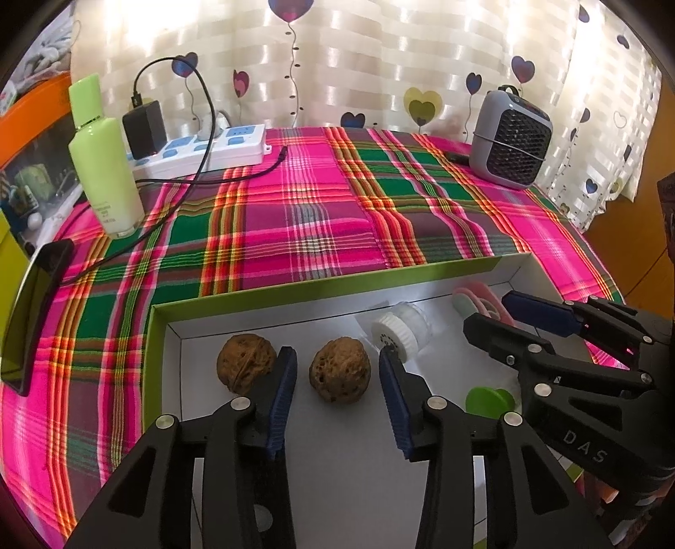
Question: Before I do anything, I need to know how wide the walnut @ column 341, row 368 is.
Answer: 0.026 m

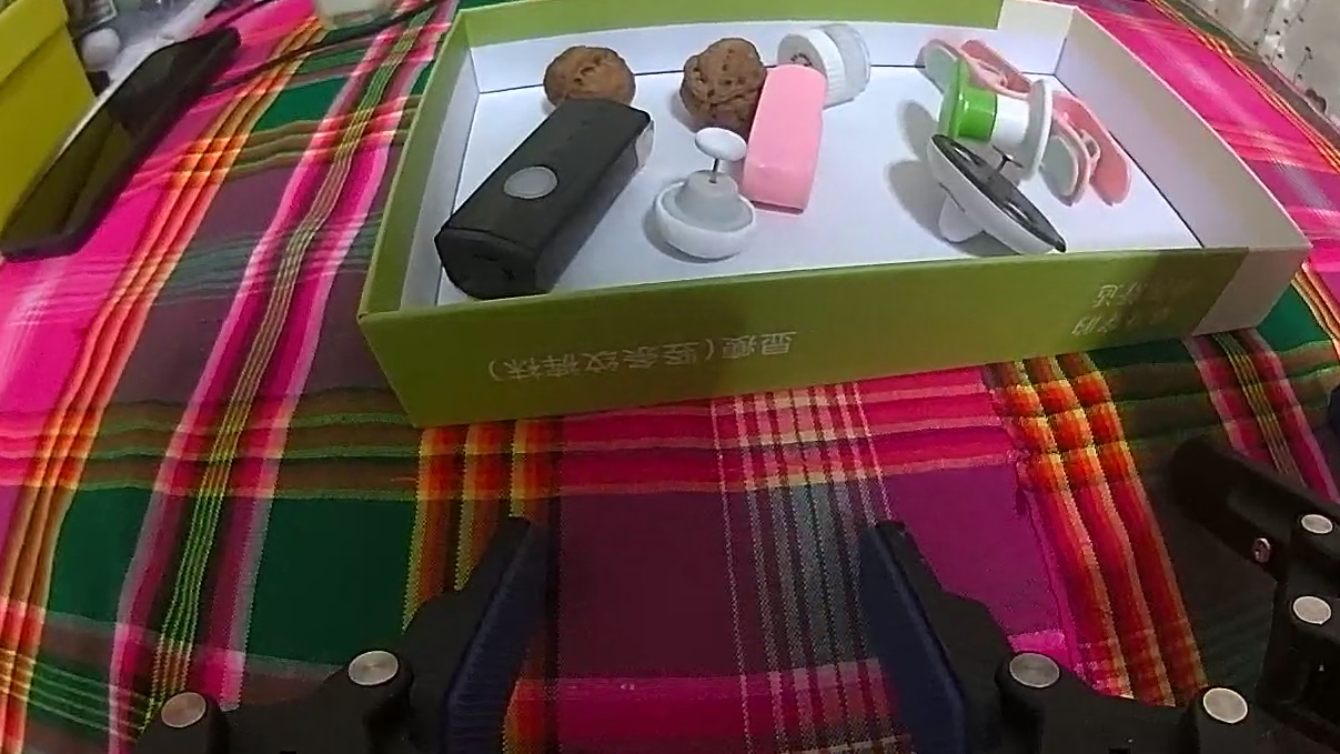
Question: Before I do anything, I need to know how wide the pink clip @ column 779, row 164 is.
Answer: 0.018 m

